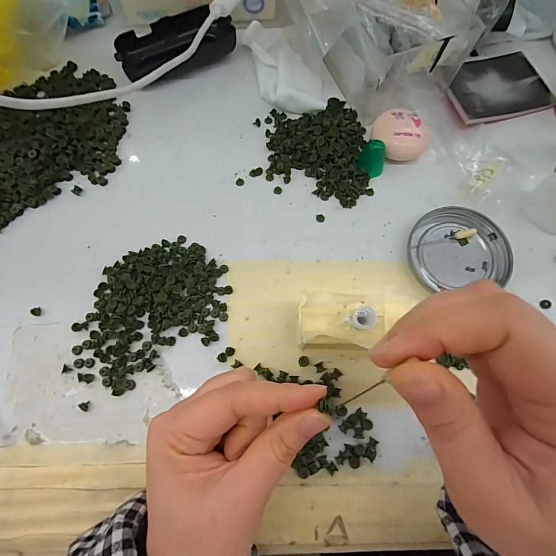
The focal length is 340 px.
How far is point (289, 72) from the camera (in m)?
0.318
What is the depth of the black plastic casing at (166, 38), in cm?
33.3
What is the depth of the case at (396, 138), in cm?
29.6
